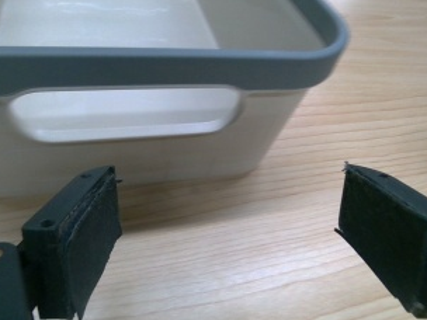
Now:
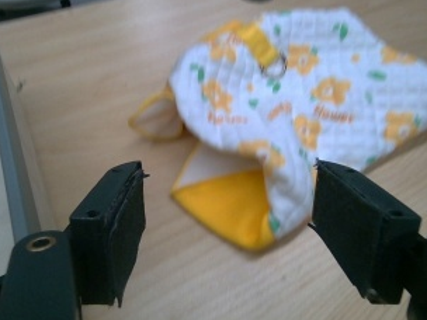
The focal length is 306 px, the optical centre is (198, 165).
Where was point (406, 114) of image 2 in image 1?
out of view
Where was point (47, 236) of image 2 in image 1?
on the gripper
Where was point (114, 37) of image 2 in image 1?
out of view
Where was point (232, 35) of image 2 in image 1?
out of view
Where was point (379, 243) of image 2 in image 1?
on the gripper
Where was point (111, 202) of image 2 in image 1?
on the gripper
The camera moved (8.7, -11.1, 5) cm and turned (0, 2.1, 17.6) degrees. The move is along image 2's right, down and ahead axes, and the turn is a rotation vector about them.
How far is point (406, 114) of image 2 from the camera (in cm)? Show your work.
Match in image 1: out of view, so can't triangulate
Depth ~ 23.0 cm
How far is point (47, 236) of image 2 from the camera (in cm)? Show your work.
Match in image 1: it moves with the camera, so can't triangulate
Depth ~ 6.7 cm
